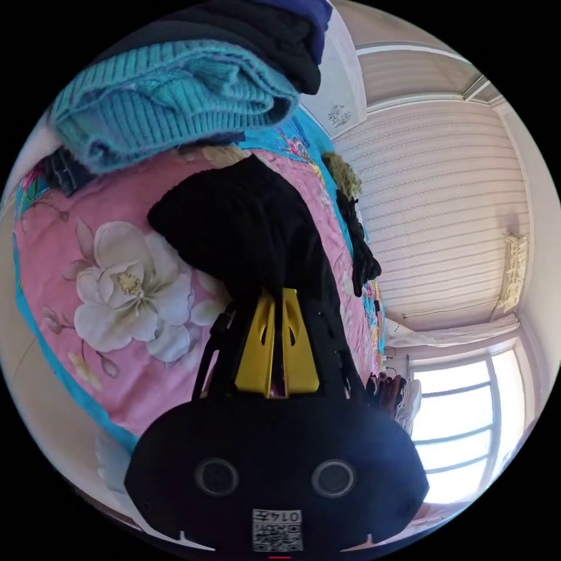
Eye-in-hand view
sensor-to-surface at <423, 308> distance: 5.9 ft
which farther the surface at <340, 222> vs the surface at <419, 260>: The surface at <419, 260>
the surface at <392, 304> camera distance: 6.6 ft
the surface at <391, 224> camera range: 5.1 ft
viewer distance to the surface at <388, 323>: 6.6 ft
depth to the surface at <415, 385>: 2.2 ft
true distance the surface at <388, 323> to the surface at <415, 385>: 4.9 ft
